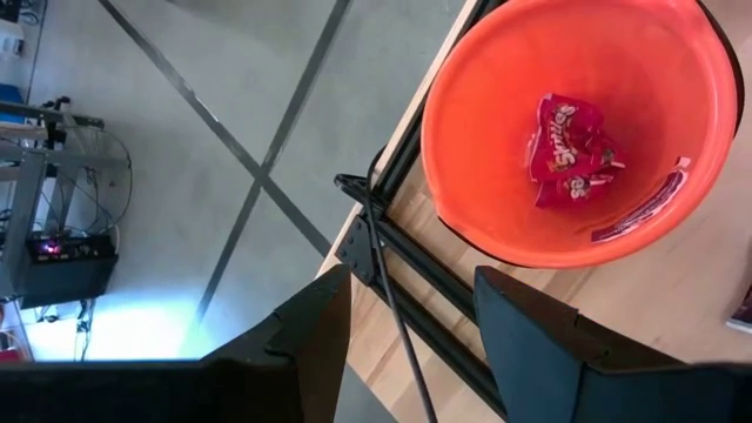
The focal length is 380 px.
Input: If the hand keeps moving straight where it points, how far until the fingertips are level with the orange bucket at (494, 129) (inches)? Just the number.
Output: 8.9
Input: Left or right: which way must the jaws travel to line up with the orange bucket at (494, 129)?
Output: right
